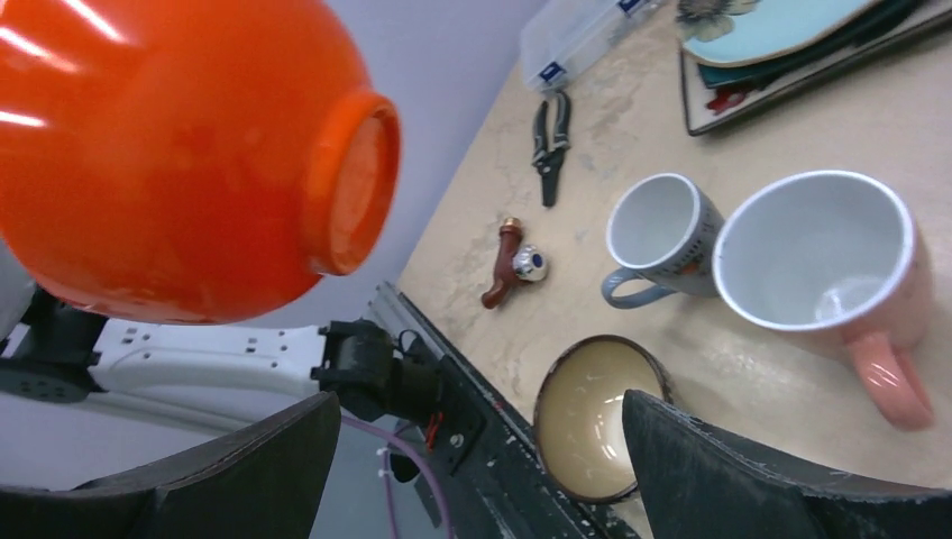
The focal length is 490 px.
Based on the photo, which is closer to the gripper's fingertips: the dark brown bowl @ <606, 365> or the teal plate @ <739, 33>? dark brown bowl
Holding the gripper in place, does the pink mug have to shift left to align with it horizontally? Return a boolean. true
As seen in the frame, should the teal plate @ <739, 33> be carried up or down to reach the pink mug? down
